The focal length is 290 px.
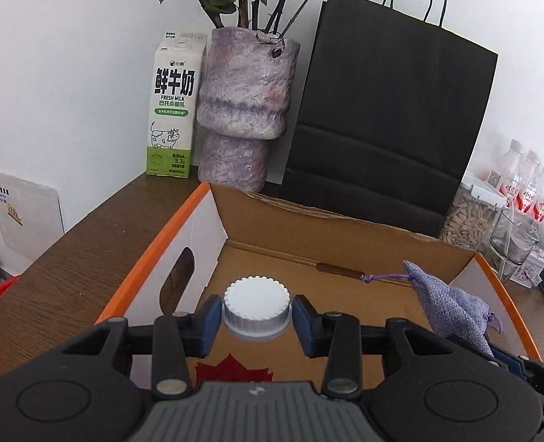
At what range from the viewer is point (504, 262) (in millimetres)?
353

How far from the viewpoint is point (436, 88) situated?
1.010ft

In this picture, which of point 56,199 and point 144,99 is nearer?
point 144,99

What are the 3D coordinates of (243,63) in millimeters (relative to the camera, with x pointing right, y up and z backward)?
(-33, 192, -319)

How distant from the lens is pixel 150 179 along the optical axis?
16.45 inches

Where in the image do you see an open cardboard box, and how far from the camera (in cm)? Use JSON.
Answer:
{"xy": [315, 226], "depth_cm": 29.1}

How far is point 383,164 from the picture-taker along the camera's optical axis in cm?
36.7

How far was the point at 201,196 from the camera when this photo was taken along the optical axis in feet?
0.843

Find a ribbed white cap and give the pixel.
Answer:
[256,304]

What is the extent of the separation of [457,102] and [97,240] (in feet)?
1.537

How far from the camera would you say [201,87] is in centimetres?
36.3

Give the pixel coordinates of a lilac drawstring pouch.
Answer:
[452, 312]

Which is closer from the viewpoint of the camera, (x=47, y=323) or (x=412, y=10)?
(x=47, y=323)

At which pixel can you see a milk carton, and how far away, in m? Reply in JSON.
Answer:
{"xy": [173, 109], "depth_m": 0.384}

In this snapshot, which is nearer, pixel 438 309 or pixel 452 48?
pixel 438 309

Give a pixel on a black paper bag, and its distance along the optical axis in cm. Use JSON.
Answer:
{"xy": [389, 125], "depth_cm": 34.4}

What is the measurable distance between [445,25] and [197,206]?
18.88 inches

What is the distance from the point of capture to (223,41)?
314 millimetres

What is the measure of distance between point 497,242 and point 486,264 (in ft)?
0.551

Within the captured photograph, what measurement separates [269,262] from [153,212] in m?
0.161

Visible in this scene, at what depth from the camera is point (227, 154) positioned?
1.290 ft

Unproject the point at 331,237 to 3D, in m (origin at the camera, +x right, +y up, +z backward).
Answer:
(0.061, -0.017, -0.295)
